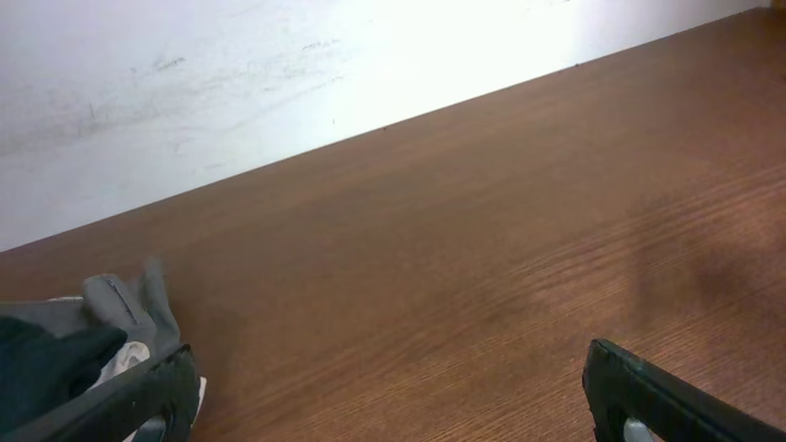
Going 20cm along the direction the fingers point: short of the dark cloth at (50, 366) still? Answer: no
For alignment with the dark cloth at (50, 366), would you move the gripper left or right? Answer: For the dark cloth at (50, 366), it's left.
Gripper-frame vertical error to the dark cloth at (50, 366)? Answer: Move 10.3cm down.
